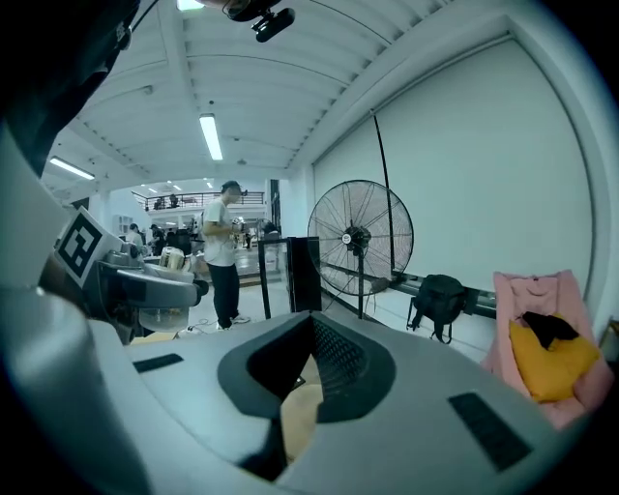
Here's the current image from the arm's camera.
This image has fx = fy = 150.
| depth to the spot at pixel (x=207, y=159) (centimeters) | 255 |
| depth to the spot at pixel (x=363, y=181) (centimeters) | 90 |
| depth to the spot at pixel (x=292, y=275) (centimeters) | 166 |
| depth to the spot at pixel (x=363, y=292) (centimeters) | 94 |
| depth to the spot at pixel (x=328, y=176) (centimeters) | 251 |
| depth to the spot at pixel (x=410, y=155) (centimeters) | 115 |
